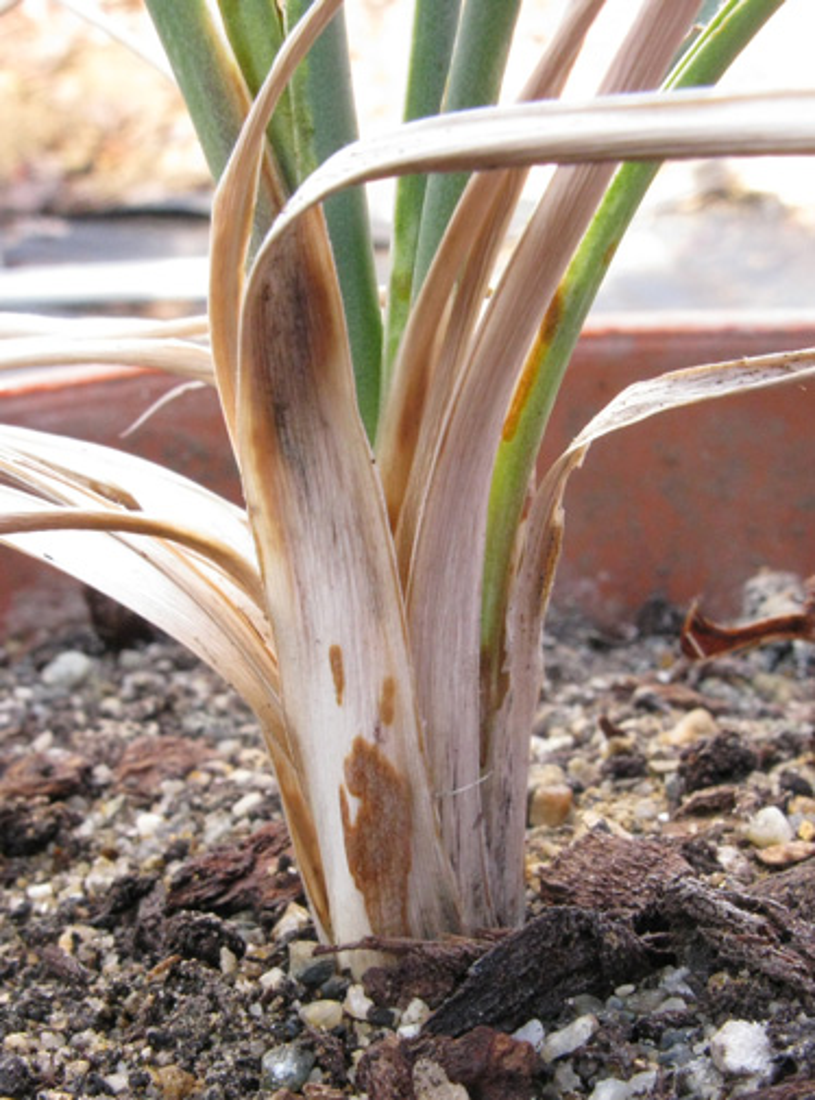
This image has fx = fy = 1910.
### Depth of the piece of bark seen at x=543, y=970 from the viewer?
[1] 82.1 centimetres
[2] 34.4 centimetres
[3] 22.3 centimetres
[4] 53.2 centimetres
3

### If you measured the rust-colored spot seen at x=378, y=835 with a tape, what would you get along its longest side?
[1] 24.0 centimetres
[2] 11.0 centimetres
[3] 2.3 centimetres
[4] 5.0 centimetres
3

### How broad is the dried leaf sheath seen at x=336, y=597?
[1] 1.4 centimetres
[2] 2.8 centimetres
1

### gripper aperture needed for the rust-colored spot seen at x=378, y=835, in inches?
0.3 inches

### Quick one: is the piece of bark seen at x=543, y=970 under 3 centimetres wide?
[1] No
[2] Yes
2

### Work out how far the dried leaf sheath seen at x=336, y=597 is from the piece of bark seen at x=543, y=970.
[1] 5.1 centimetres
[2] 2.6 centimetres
1

